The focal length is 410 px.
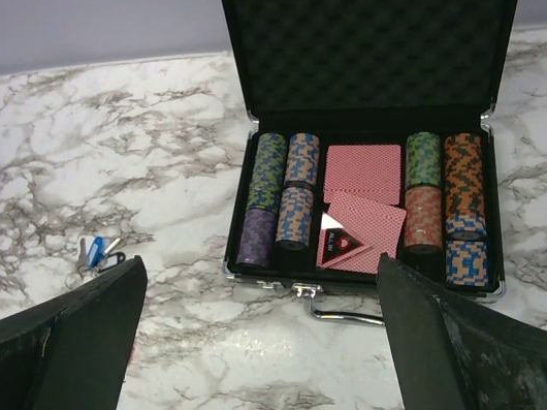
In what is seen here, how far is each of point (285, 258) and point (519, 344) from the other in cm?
40.1

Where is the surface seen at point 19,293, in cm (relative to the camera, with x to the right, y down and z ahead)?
(-36.3, 12.7, 57.4)

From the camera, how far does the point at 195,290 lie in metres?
0.509

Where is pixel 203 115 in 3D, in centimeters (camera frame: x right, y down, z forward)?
(-10.8, -13.8, 63.1)

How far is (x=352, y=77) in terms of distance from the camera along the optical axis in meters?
0.491

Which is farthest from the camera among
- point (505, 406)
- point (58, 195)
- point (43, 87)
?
point (43, 87)

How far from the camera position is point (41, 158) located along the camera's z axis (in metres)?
0.679

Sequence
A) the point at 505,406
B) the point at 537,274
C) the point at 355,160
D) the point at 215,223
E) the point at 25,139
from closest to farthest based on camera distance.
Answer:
the point at 505,406 < the point at 537,274 < the point at 355,160 < the point at 215,223 < the point at 25,139

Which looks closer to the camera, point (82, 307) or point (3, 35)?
point (82, 307)

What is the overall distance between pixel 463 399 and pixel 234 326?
0.419 metres

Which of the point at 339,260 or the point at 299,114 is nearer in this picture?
the point at 339,260

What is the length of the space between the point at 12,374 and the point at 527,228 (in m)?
0.496

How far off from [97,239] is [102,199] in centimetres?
6.8

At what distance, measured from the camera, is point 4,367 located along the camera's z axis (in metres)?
0.072

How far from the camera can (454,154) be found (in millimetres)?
455

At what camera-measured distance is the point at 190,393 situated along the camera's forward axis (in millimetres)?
457

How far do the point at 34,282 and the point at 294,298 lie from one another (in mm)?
381

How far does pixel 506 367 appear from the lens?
0.066 meters

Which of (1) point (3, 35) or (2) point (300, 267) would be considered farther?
(1) point (3, 35)

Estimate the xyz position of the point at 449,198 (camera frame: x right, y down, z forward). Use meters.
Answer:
(0.191, -0.007, 0.438)

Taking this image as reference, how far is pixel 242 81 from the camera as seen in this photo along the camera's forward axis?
514 mm

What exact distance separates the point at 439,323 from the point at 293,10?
1.426ft

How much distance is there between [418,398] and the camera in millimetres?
107
